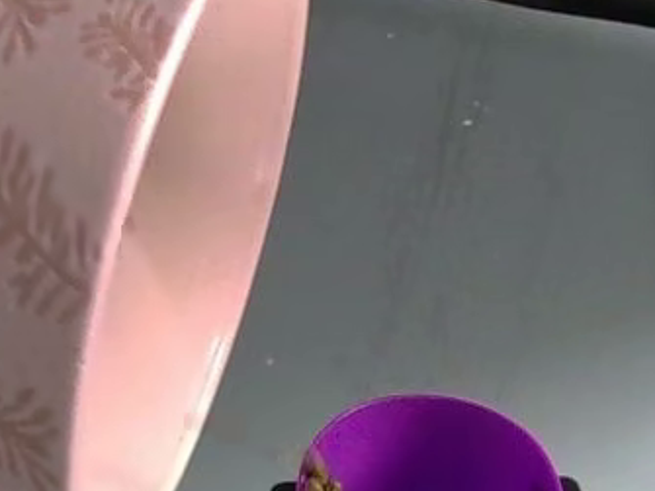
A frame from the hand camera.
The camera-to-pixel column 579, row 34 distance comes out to 0.918 meters.
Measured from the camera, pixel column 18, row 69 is 0.095 meters away.
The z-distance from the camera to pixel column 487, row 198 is 0.845 meters.
